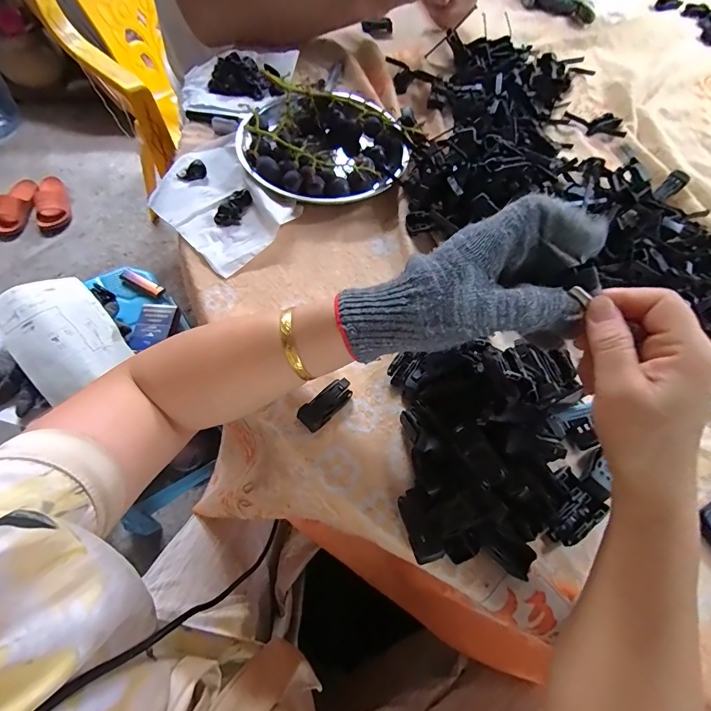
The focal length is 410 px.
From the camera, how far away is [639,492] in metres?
0.216

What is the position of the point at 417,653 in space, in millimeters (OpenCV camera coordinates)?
(85, 411, 567)

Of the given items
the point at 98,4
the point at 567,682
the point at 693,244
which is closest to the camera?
the point at 567,682

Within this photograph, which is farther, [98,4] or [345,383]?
[98,4]

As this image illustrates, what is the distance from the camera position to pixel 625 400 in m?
0.208

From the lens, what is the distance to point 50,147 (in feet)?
5.922

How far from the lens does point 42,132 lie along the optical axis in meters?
1.796

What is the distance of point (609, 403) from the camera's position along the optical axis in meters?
0.213

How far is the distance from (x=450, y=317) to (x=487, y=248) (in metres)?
0.044

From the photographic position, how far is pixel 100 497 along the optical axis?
24.2cm

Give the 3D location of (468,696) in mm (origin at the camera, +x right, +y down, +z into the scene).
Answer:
(117, 351, 423)

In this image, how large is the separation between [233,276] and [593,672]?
15.38 inches

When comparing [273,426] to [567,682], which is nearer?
[567,682]

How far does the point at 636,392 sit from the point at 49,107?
8.357 ft

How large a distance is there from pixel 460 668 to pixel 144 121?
47.75 inches

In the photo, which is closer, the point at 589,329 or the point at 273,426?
the point at 589,329

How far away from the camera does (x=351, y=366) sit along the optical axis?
0.352 meters

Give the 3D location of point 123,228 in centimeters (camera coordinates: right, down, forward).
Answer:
(-86.1, -47.0, 152.2)

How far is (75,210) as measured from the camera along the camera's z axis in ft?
5.223

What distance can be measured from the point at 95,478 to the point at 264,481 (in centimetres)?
15.7

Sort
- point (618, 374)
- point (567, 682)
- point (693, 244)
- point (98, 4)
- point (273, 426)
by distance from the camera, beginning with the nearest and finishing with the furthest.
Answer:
1. point (618, 374)
2. point (567, 682)
3. point (273, 426)
4. point (693, 244)
5. point (98, 4)

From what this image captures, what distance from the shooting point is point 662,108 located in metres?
0.582

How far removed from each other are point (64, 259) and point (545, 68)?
158.3 cm
